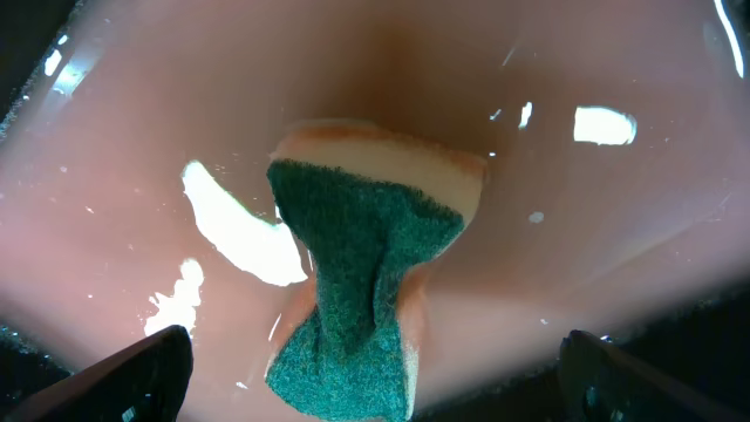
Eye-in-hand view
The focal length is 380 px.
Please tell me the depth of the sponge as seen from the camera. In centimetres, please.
8.3 cm
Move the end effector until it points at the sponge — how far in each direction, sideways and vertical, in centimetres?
right by 0.1 cm and up by 4.0 cm
